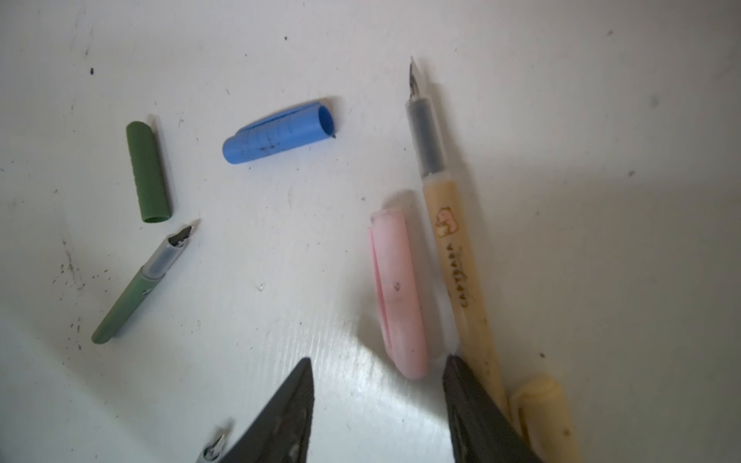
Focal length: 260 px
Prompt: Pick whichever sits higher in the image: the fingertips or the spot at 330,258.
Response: The spot at 330,258 is higher in the image.

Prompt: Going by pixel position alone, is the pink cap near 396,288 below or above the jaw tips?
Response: In the picture, the pink cap near 396,288 is above the jaw tips.

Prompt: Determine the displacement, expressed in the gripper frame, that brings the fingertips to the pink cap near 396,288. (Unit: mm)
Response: Move the gripper 8 millimetres right, 24 millimetres up and 14 millimetres forward.

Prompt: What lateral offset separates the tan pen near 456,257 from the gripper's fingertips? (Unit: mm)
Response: My estimate is 27 millimetres right.

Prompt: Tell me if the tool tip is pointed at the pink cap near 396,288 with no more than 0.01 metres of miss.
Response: No.

